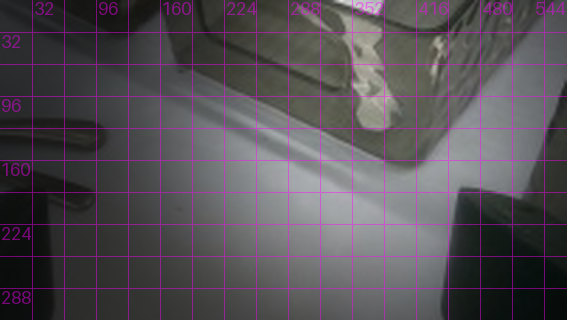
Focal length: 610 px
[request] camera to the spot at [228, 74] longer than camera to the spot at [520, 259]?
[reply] Yes
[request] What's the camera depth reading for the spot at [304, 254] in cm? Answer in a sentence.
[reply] The spot at [304, 254] has a depth from the camera of 25.8 cm.
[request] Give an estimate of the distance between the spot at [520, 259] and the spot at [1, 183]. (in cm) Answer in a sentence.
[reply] Measured point to point, the spot at [520, 259] and the spot at [1, 183] are 26.9 cm apart.
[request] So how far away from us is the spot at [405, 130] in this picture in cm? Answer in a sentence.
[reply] The camera sees the spot at [405, 130] at a depth of 26.7 cm.
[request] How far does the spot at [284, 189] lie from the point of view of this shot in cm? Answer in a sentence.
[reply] The distance between the lens and the spot at [284, 189] is 28.1 cm.
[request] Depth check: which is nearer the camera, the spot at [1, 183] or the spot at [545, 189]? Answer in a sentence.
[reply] The spot at [1, 183] and the spot at [545, 189] differ in depth, and the closer of them is the spot at [545, 189].
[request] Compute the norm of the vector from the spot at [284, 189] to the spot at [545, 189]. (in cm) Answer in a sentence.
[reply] The vector from the spot at [284, 189] to the spot at [545, 189] has a length of 10.4 cm.
